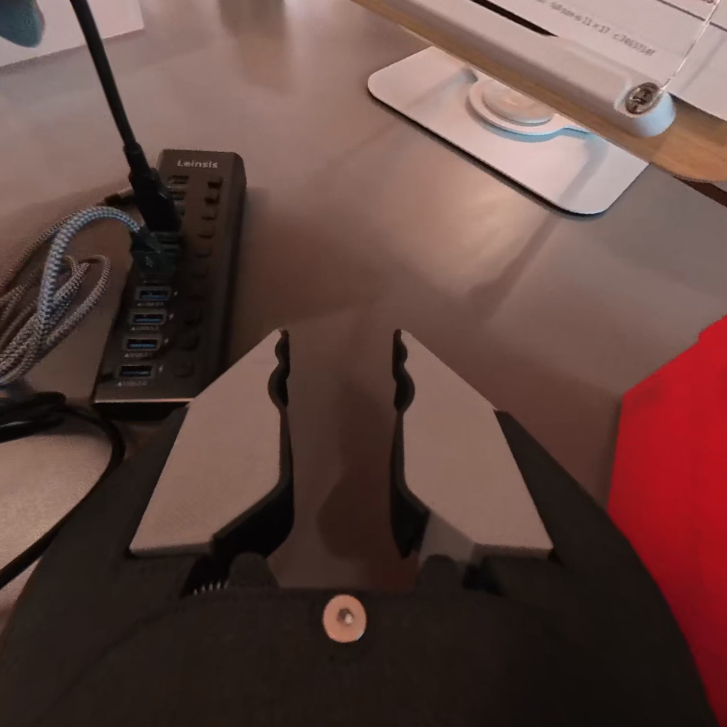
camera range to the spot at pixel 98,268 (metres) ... 0.198
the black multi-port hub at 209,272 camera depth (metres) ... 0.179
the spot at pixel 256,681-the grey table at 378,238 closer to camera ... spot at pixel 256,681
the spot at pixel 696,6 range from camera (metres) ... 0.167
